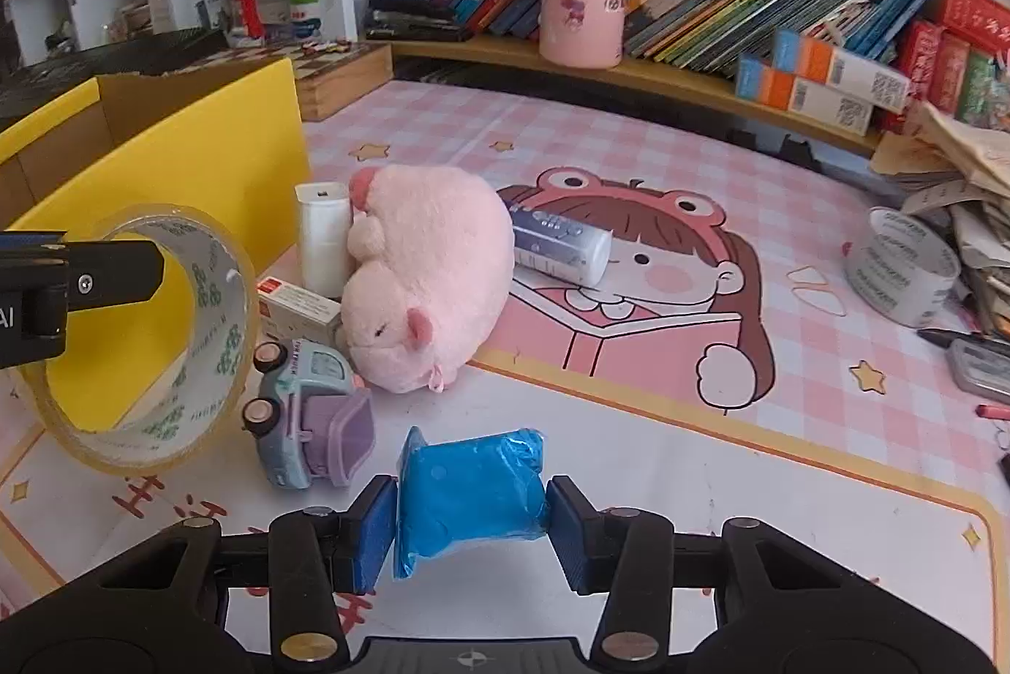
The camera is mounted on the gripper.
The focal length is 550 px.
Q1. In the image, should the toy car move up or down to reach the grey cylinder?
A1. Up.

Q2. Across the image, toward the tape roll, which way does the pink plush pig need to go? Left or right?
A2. Right.

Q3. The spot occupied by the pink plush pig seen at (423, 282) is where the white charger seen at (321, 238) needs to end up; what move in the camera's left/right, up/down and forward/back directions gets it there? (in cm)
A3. Right 5.2 cm, down 2.6 cm, back 2.8 cm.

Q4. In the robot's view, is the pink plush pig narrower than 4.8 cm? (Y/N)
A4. N.

